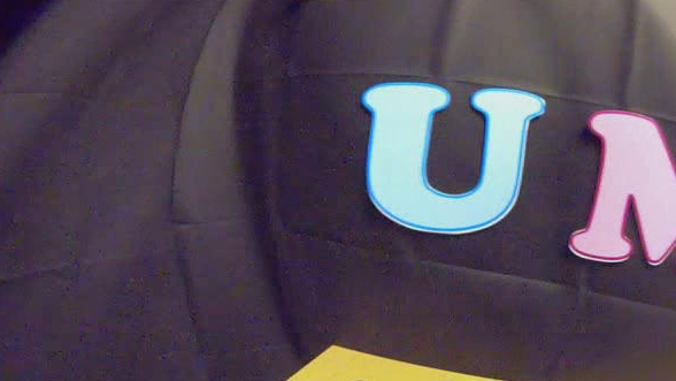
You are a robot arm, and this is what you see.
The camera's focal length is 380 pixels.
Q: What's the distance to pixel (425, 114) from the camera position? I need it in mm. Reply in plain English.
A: Seen from the camera, pixel (425, 114) lies at a depth of 618 millimetres.
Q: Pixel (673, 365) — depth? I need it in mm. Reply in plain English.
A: The distance between the lens and pixel (673, 365) is 389 millimetres.
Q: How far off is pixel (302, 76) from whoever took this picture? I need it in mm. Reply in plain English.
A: Along the camera's viewing axis, pixel (302, 76) is 736 millimetres out.
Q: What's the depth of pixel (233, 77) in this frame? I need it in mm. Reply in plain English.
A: Pixel (233, 77) has a depth from the camera of 802 millimetres.
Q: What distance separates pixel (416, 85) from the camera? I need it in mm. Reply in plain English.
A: Pixel (416, 85) lies at roughly 629 millimetres from the camera.
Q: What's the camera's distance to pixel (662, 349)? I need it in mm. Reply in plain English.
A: From the viewpoint of this photo, pixel (662, 349) is 406 millimetres away.
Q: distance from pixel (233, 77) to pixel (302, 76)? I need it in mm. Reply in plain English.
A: The real-world distance between pixel (233, 77) and pixel (302, 76) is approximately 187 millimetres.
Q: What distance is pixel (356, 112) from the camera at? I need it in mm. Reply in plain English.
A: The distance between the lens and pixel (356, 112) is 679 millimetres.
